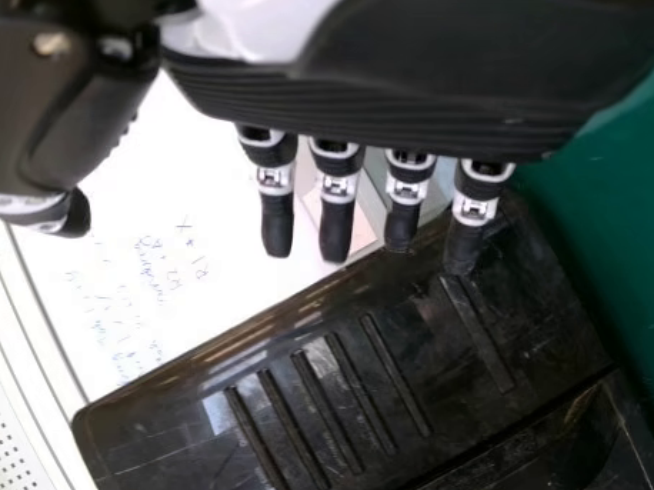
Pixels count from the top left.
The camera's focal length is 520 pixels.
The photo places the spot at <489, 269> at a depth of 24 centimeters.
In camera coordinates, the spot at <626, 313> has a depth of 22 centimeters.
Looking through the camera, the spot at <137, 430> is about 23 centimeters away.
The distance between the lens and the spot at <630, 296> is 21 centimeters.
